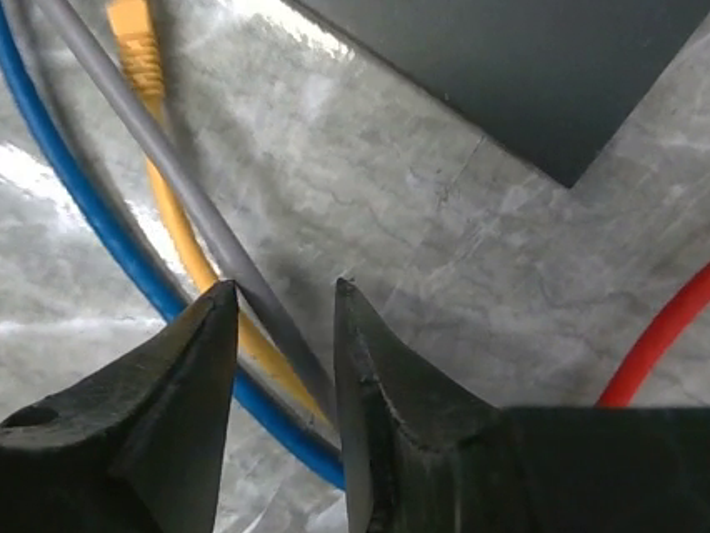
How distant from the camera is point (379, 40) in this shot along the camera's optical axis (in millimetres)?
129

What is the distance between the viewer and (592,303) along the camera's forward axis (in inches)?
6.51

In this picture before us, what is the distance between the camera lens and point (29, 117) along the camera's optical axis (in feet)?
0.498

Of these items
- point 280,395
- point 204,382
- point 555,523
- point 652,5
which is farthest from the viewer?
point 280,395

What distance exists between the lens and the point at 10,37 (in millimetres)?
148

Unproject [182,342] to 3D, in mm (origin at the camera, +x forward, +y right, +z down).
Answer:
(104, -28, 12)

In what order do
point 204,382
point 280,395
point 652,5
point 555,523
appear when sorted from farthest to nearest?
point 280,395, point 652,5, point 204,382, point 555,523

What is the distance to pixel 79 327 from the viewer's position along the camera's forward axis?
174 millimetres

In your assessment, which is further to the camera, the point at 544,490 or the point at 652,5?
the point at 652,5

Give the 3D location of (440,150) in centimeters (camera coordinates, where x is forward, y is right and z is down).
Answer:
(15.8, 2.0, -2.8)

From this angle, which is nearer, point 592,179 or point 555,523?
point 555,523

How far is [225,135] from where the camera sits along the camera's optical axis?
15.9 cm

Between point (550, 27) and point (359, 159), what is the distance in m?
0.053

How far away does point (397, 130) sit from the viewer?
0.157 meters

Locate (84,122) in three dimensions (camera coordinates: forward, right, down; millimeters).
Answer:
(160, -69, -37)

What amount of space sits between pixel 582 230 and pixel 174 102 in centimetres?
10.4

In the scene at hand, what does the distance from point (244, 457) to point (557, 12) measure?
0.134 metres

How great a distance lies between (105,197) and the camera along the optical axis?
0.164 meters

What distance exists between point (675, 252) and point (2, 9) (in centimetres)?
17.1

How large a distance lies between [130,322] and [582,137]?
119 mm

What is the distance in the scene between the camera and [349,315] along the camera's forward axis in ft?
0.395

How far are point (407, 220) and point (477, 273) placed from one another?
22mm

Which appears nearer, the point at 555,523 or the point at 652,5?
the point at 555,523
